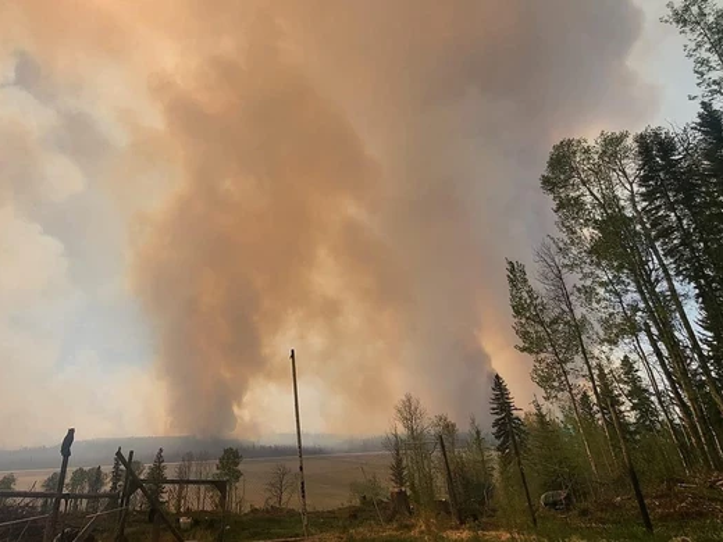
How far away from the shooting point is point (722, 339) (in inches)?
863

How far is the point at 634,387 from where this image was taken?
19.4 m

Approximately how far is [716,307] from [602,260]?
12745 mm

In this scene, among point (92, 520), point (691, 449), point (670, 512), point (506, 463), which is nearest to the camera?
point (92, 520)

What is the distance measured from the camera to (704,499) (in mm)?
16086

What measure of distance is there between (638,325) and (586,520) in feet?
33.8

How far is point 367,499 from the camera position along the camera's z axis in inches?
2091

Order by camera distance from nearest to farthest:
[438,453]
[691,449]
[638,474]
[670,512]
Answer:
[670,512] < [638,474] < [691,449] < [438,453]

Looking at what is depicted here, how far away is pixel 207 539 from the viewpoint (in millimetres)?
23696

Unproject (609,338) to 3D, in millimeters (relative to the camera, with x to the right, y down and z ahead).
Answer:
(9687, 2627, 14950)

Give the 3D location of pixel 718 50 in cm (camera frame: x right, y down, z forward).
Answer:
(1553, -958, 1662)

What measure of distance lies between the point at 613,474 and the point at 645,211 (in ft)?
52.5

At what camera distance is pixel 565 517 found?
1914cm

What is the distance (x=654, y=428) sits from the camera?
2951 centimetres

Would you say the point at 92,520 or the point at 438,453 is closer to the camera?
the point at 92,520

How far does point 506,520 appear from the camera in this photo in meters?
19.3

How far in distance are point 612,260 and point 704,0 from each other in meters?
13.4

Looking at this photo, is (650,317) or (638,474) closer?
(650,317)

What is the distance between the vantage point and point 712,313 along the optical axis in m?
22.0

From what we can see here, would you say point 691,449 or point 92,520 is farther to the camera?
point 691,449

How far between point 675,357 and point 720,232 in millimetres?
15017

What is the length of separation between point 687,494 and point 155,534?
2288 centimetres

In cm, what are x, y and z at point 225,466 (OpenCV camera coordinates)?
(-2254, 3262, 6511)
